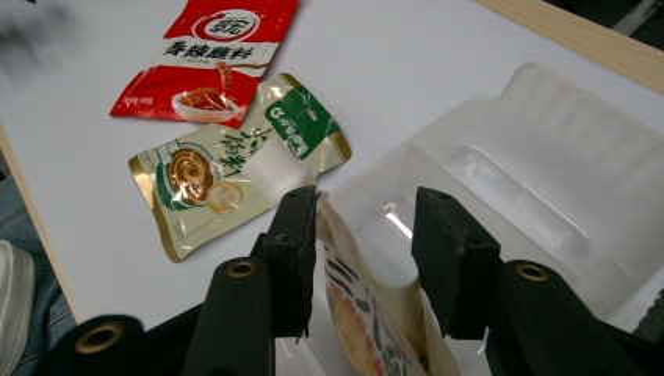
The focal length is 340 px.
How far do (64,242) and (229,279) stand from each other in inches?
12.30

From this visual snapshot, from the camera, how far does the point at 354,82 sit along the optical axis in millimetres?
353

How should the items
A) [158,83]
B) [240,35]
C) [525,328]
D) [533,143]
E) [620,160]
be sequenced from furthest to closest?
[240,35] → [158,83] → [533,143] → [620,160] → [525,328]

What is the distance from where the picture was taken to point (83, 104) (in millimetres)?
378

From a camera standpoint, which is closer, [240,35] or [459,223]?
[459,223]

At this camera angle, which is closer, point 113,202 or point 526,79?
point 526,79

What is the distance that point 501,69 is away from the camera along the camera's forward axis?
1.129 feet

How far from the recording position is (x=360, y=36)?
38.8 cm

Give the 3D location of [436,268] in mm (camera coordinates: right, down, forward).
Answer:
(26, 20, 85)

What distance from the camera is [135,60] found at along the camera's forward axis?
0.406 metres

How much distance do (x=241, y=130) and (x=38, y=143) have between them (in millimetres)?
226

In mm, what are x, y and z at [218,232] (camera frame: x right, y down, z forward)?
(-92, 36, 276)

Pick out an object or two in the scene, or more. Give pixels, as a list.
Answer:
- floppy orange sachet (368, 312)

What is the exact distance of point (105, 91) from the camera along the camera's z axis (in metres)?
0.385

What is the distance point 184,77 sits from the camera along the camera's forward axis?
35.0cm

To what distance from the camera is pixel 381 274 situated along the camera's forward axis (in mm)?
249

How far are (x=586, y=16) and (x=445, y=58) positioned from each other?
1.462 metres

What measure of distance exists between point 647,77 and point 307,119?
0.355m
